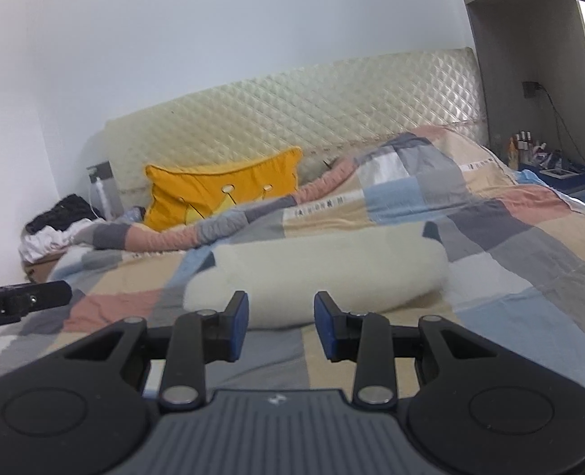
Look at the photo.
From where this photo was taken, how far away is the surface at (373, 119)?
4.4 feet

Please report the distance between the lens and the surface at (454, 29).
4.1 feet

How much farther into the scene does the surface at (96, 136) lie than the surface at (202, 273)?
2.6 feet

Now determine: the surface at (62, 236) or the surface at (434, 175), which is farther from the camera?
the surface at (62, 236)

